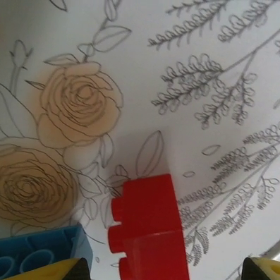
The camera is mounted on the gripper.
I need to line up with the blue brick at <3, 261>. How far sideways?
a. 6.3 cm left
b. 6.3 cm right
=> a.
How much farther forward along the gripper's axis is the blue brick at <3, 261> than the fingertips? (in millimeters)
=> 10 mm.
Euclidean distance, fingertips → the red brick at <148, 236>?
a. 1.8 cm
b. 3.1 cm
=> a.
